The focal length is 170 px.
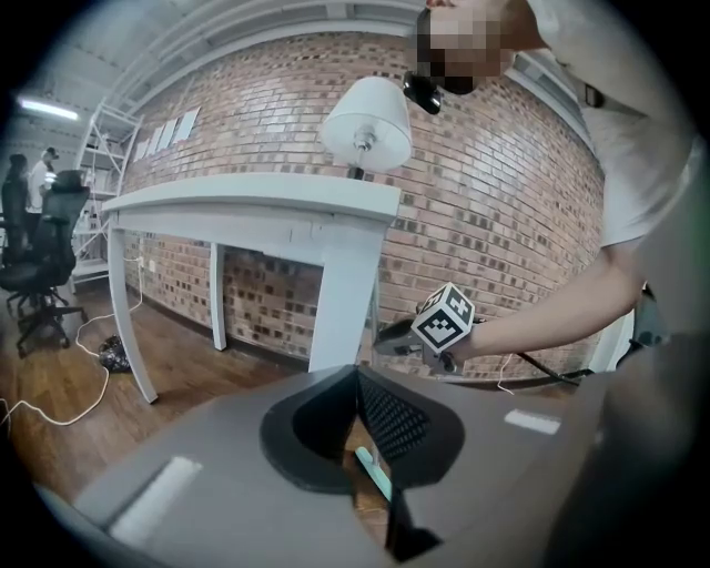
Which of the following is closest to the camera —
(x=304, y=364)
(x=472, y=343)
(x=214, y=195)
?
(x=214, y=195)

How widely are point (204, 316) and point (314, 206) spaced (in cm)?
120.3

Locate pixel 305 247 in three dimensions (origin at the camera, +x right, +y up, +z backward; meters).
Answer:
(-0.047, 0.034, -0.157)

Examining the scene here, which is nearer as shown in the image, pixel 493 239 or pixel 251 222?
pixel 251 222

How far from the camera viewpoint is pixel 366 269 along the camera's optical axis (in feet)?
0.507

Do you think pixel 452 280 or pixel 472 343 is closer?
pixel 472 343

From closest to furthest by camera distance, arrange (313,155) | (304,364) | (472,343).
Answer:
(472,343) → (313,155) → (304,364)

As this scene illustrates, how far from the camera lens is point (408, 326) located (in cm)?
31.2

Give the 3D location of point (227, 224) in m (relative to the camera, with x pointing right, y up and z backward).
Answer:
(-0.146, 0.067, -0.160)

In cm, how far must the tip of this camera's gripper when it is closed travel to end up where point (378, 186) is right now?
12.7

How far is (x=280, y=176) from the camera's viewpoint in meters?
0.119

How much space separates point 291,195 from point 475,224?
88.8 cm

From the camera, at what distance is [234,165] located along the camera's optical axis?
689 millimetres

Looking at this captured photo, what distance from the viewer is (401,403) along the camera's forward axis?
0.212 ft

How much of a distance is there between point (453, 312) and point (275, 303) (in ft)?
2.635

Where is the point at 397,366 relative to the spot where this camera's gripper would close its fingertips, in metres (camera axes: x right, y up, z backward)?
(0.226, -0.403, -0.728)

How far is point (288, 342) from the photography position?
2.760 ft

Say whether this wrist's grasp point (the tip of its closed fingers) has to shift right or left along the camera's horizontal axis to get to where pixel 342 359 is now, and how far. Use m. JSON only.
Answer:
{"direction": "left", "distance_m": 0.022}

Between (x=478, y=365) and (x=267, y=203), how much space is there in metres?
1.231

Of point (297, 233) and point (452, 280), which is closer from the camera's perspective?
point (297, 233)

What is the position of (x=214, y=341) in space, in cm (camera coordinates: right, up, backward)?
(-83.2, -34.9, -79.6)

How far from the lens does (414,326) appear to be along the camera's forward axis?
24.7 cm

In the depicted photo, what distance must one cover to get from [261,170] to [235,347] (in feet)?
3.342

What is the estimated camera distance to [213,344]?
0.838 metres

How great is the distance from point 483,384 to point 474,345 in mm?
1077

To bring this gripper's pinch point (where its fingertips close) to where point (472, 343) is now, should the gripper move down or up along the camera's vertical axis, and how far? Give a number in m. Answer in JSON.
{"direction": "down", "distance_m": 0.046}

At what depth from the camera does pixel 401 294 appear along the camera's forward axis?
2.527ft
